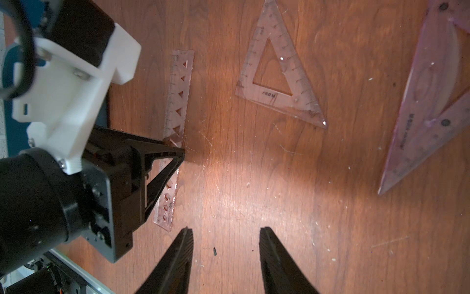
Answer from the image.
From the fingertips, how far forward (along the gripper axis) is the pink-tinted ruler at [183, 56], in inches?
Roughly 5.6 in.
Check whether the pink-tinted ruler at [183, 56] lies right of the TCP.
no
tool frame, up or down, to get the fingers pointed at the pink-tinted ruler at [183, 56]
Up.
